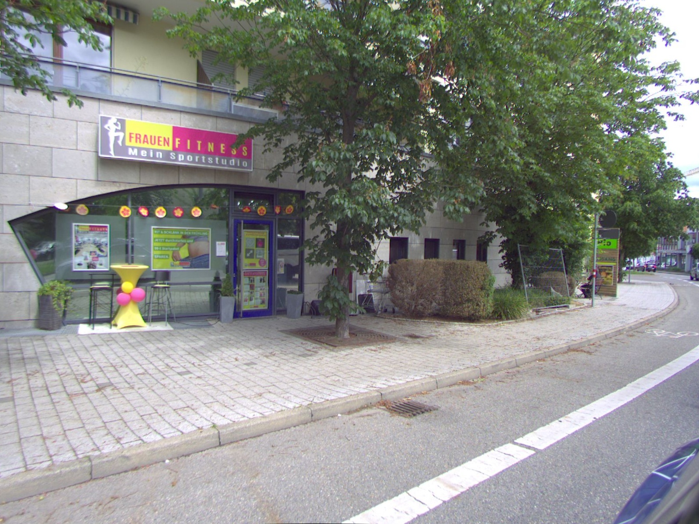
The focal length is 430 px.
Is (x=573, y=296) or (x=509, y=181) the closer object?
(x=509, y=181)

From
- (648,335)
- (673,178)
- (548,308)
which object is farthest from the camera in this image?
(673,178)

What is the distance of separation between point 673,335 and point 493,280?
22.1 feet

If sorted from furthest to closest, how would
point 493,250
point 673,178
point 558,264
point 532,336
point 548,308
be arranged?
point 673,178 > point 558,264 > point 493,250 > point 548,308 > point 532,336

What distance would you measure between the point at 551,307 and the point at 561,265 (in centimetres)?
392

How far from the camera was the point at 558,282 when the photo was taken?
16.7m

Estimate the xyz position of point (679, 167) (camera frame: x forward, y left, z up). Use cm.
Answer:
(2941, -2261, 601)

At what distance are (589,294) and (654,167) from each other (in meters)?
15.8

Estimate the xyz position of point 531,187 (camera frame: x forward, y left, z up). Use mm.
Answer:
(12086, -5380, 1983)

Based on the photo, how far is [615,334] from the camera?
31.8 feet

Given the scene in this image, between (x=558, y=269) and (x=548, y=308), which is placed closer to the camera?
(x=548, y=308)

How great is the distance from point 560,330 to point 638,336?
4.84 feet

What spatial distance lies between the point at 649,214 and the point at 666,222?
3.54 ft

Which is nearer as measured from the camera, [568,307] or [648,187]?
[568,307]

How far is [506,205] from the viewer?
1307 centimetres

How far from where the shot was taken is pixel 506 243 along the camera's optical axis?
43.5 ft

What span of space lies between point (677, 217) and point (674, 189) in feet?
7.18

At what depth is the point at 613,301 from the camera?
16768 mm

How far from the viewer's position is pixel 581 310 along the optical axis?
1331 centimetres

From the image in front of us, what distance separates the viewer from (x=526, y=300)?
477 inches

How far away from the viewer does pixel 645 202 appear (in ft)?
98.6

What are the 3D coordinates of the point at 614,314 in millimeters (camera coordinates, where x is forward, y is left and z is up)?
(12779, -7981, -1442)

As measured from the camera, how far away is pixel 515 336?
29.2 ft
